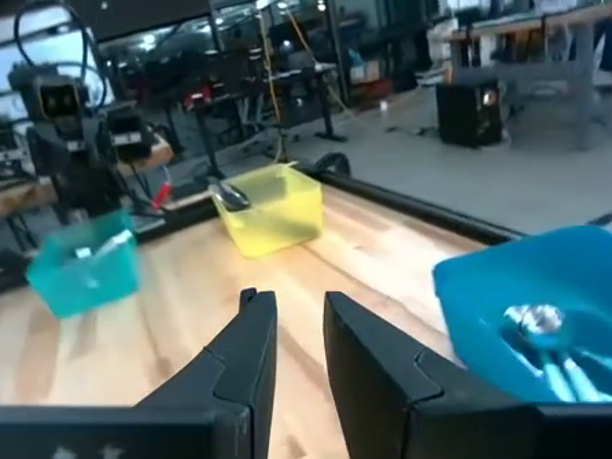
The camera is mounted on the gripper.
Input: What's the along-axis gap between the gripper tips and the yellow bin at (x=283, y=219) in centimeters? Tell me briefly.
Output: Roughly 37.5 cm ahead of the tips.
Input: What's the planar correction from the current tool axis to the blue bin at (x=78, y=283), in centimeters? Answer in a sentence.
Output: The in-plane displacement from the gripper axis to the blue bin at (x=78, y=283) amounts to 21.2 cm left and 15.8 cm down.
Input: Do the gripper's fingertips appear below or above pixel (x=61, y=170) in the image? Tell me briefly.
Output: In the image, the gripper's fingertips are below pixel (x=61, y=170).
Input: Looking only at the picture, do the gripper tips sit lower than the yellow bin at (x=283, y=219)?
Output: Yes.
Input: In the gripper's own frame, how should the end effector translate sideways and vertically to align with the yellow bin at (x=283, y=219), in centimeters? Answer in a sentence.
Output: Move the gripper 0.7 cm right and 9.9 cm down.
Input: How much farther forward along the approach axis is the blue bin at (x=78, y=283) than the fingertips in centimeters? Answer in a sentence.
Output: That'd be 33.4 cm.
